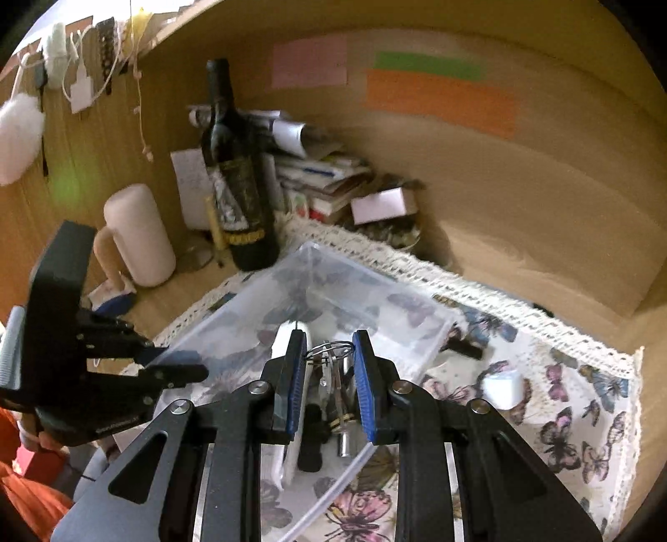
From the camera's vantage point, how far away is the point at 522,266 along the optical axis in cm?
29.6

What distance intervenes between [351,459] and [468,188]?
34.0 cm

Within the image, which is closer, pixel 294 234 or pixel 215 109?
pixel 215 109

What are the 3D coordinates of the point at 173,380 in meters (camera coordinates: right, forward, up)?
(-0.113, 0.157, -0.077)

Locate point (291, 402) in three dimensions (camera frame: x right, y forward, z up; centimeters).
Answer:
(-1.1, 7.7, -4.1)

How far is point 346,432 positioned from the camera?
0.179m

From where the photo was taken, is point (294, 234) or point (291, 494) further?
point (294, 234)

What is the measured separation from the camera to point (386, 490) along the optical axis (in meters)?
0.149

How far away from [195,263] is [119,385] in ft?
0.976

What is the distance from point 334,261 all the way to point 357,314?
7.1 centimetres

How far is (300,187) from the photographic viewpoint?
312 mm

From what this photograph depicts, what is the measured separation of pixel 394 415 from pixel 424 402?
0.41 inches

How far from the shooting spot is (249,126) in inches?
10.19

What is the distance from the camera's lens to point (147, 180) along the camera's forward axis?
311mm

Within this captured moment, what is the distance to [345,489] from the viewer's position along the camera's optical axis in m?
0.153

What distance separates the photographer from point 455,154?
0.913 ft

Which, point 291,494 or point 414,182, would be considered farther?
point 414,182
